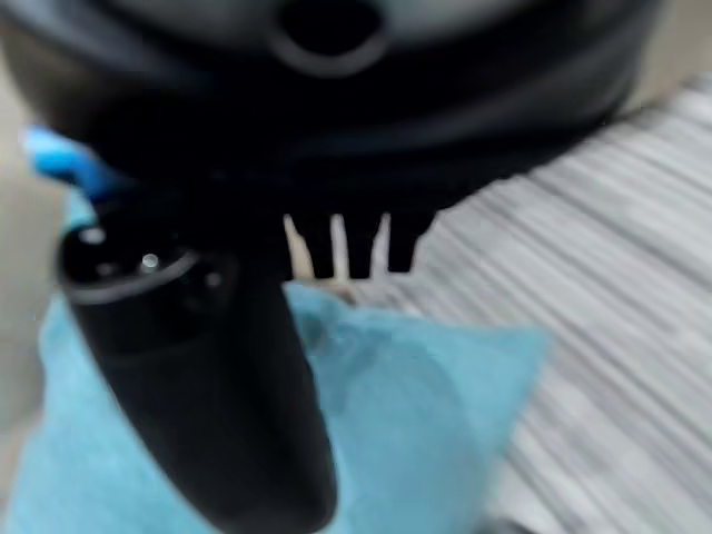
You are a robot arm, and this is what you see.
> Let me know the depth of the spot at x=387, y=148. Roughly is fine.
5 cm
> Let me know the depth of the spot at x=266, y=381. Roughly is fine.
6 cm
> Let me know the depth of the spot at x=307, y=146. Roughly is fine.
5 cm
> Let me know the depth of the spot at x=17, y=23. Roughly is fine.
4 cm
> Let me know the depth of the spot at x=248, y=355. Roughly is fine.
6 cm
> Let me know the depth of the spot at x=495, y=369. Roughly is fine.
23 cm
